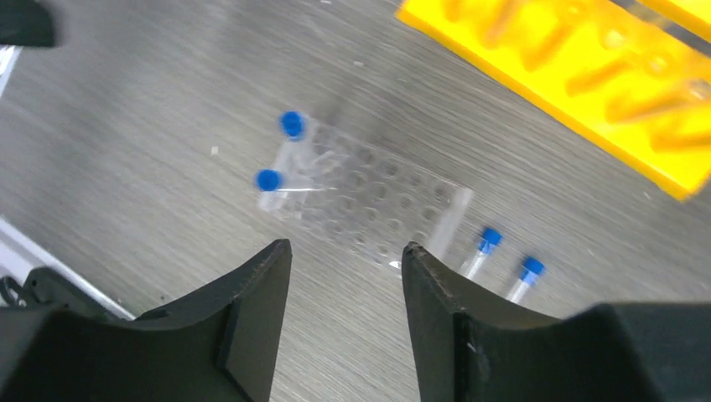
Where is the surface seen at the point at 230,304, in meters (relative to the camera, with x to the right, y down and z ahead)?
(-0.027, 0.022, 0.082)

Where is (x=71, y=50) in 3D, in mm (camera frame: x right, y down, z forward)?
(-253, -141, 325)

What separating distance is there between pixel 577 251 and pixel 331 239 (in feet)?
0.59

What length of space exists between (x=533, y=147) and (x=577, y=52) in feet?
0.22

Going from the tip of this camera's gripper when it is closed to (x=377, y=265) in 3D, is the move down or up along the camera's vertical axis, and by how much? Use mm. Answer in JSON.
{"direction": "down", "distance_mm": 29}

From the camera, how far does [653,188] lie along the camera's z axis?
0.25 metres

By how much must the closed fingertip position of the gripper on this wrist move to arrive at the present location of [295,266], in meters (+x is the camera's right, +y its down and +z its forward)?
(-0.042, 0.032, 0.147)

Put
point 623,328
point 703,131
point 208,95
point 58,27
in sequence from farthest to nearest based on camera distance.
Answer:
1. point 208,95
2. point 703,131
3. point 58,27
4. point 623,328

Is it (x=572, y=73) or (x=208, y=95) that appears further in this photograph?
(x=208, y=95)

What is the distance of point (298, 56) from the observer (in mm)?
287

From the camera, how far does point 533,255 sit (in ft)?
0.86

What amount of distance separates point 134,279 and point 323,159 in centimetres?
20.6

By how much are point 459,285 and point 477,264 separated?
18.7 cm

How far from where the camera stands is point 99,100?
0.32 m

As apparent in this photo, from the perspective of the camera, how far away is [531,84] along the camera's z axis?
0.24 m

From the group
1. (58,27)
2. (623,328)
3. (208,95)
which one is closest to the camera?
(623,328)

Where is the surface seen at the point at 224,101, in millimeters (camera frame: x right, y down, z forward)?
(-105, -86, 300)

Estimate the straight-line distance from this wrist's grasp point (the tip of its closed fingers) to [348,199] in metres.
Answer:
0.14

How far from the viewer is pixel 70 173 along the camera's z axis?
331 millimetres

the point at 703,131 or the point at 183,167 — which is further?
the point at 183,167

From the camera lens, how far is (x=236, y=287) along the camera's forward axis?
93 millimetres

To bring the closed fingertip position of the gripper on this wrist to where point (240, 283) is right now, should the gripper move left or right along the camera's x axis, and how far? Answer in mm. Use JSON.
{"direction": "left", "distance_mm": 26}

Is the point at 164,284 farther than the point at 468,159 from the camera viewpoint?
Yes

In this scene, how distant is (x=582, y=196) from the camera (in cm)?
25.5

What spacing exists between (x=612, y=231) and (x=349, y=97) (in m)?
0.21

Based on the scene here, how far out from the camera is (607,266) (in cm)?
25.4

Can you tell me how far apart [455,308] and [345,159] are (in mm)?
212
